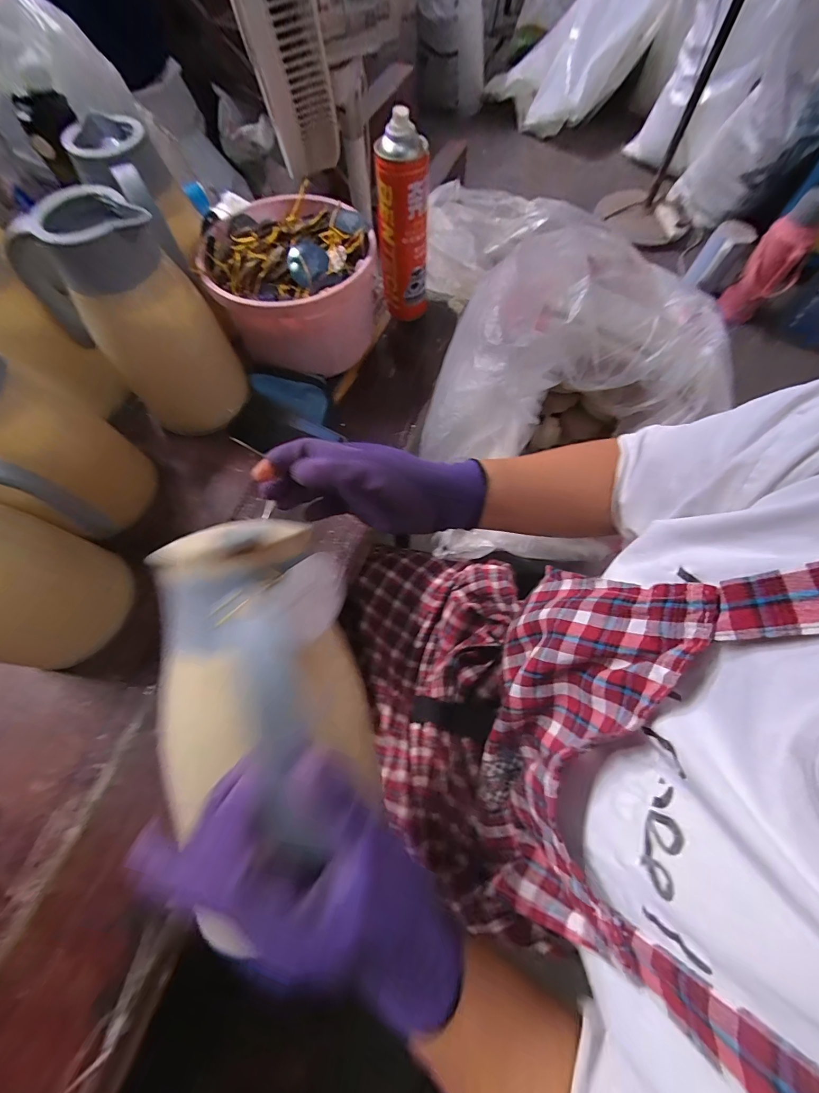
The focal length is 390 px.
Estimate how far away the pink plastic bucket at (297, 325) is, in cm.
54.9
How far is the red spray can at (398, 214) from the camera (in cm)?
55.6
